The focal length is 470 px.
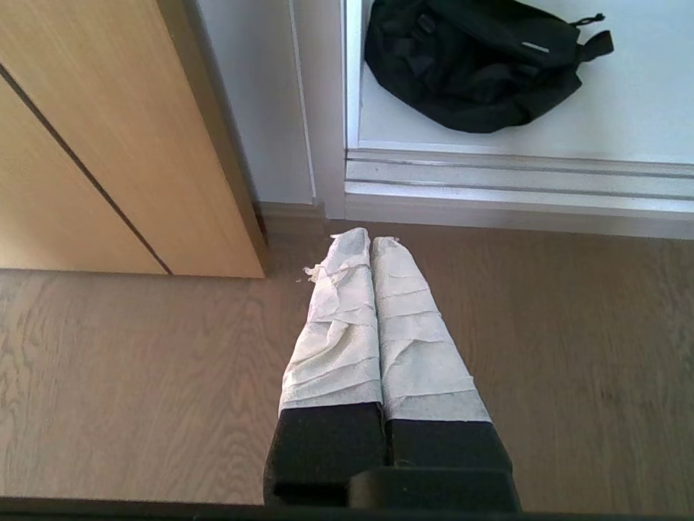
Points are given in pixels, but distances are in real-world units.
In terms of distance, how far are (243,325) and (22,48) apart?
19.04 inches

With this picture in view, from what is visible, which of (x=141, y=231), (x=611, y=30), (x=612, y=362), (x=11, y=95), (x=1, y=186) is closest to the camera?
(x=11, y=95)

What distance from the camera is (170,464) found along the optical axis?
0.650 metres

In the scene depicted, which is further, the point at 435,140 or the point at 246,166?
the point at 435,140

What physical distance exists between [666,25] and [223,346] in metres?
0.998

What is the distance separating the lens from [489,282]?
784 millimetres

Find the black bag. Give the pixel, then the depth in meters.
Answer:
[480,64], 0.772 meters

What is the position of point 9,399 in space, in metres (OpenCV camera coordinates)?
(-0.520, 0.213, 0.688)

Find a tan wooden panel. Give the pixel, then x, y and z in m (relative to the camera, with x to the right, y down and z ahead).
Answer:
[2,145], at (-0.346, -0.116, 0.452)

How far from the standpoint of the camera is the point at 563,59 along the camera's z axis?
2.609 feet

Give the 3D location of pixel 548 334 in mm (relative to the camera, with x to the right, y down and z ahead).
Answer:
(312, 116, 747)

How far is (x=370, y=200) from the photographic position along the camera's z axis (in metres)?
0.790

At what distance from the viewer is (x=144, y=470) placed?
64.6cm

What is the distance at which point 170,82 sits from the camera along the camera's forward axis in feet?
1.235

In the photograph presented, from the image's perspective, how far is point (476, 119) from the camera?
2.488ft

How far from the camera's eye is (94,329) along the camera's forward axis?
28.71 inches

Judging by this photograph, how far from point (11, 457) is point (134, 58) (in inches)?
24.82

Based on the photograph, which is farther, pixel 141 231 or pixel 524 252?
pixel 524 252

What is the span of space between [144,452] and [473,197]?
0.635 metres
